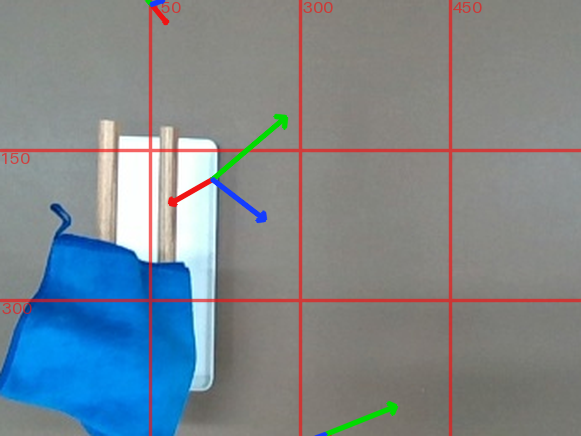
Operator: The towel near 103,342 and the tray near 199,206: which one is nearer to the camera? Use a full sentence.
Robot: For the towel near 103,342 versus the tray near 199,206, closer to the camera is the towel.
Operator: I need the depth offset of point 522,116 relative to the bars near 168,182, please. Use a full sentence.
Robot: Behind the bars near 168,182, at a greater camera distance, sits point 522,116, by 10.9 cm.
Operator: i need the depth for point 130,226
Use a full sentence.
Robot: Measured from the camera, point 130,226 is 63.0 cm away.
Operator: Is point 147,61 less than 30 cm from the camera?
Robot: nope
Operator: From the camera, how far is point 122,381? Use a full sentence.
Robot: The distance between the lens and point 122,381 is 48.7 cm.
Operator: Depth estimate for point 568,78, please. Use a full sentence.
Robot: Seen from the camera, point 568,78 lies at a depth of 64.6 cm.
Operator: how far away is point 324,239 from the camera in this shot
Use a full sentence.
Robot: Measured from the camera, point 324,239 is 64.1 cm away.
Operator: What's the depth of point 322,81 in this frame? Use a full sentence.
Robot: Judging by eye, point 322,81 is 64.1 cm from the camera.
